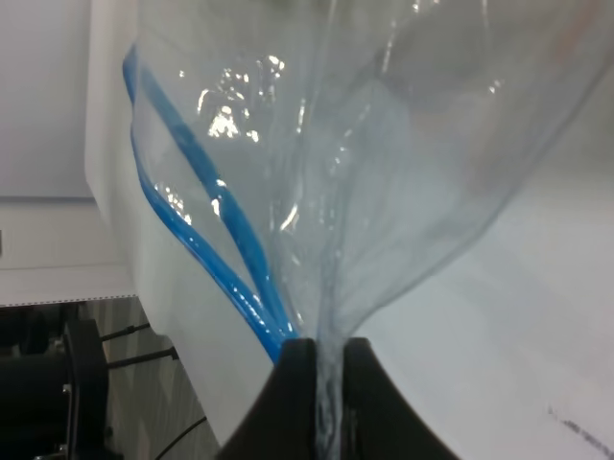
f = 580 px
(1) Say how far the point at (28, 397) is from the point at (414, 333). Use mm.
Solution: About 456 mm.
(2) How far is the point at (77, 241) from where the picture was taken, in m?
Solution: 1.295 m, roughly.
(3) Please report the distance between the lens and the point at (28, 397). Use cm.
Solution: About 53.7 cm from the camera.
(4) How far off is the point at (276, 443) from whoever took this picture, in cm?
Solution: I'd say 8.3 cm.
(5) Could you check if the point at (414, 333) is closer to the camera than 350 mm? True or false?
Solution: true
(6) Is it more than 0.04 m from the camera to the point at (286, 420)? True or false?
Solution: true
